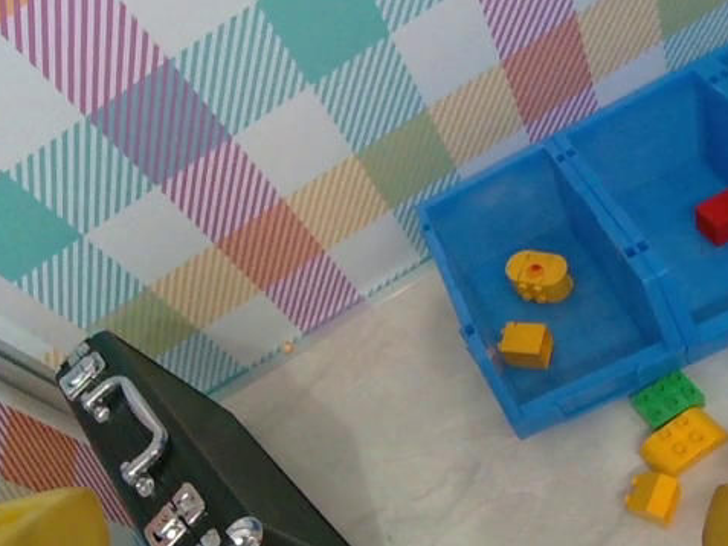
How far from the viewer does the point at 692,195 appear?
59.4 cm

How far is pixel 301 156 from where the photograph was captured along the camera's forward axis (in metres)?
0.61

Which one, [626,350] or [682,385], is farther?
[626,350]

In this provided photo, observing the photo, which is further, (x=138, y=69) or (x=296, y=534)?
(x=138, y=69)

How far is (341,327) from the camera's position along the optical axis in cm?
72.9

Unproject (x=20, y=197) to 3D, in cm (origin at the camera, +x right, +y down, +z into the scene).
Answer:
(-30.7, -6.7, 55.3)

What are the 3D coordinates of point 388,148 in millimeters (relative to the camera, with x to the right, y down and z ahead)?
(26, -130, 632)

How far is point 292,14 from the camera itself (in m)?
0.52

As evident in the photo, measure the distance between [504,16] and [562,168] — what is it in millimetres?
160

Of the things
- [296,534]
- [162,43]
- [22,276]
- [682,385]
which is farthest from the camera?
[22,276]

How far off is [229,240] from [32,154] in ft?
0.64

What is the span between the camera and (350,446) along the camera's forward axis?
61.4 cm

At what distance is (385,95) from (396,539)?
42.0 cm

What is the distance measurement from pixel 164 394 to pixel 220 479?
12.2 centimetres

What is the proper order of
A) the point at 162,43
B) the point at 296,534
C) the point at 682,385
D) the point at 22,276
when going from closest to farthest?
the point at 296,534, the point at 682,385, the point at 162,43, the point at 22,276

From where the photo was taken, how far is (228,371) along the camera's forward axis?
2.507 feet

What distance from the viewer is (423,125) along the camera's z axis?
62.6 cm

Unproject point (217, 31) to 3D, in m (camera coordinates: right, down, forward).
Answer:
(-0.122, -0.202, 0.514)

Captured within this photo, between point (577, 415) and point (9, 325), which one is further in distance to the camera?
point (9, 325)

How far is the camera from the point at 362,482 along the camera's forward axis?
58.2 cm

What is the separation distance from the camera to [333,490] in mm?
591

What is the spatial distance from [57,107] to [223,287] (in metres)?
0.25

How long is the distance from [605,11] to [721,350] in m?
0.36
